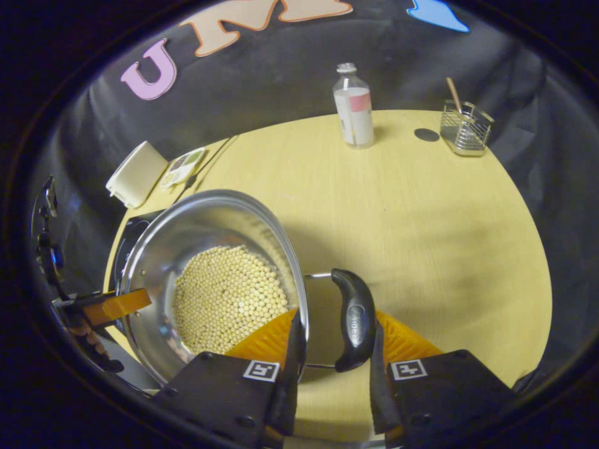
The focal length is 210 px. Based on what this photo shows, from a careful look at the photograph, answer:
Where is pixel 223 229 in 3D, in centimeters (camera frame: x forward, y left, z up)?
(22.8, 9.2, -0.6)

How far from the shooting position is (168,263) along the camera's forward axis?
0.246 m

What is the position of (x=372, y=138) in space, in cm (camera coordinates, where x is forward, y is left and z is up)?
(35.2, -14.2, 20.0)

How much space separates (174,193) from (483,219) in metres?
0.737

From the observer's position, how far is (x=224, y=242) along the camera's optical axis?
0.802 feet

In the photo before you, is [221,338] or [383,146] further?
[383,146]

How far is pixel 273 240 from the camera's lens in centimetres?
17.3

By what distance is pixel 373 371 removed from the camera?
0.204 ft

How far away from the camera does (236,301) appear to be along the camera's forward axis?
211mm

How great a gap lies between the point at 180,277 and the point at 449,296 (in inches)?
14.66

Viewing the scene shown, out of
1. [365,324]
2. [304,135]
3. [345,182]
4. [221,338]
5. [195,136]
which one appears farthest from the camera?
[195,136]

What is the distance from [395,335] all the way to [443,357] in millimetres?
38

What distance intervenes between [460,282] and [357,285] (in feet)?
0.603

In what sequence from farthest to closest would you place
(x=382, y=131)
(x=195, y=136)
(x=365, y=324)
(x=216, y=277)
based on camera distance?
(x=195, y=136) > (x=382, y=131) > (x=216, y=277) > (x=365, y=324)

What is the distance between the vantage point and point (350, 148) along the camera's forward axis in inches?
14.93

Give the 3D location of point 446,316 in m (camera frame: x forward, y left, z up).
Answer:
(0.170, -0.174, -0.130)

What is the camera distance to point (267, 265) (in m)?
0.212

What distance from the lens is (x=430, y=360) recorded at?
2.05 inches

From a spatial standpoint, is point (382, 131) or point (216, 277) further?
point (382, 131)

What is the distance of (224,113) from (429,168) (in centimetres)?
57.4

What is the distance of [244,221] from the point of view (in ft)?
0.646

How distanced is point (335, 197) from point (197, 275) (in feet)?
0.829
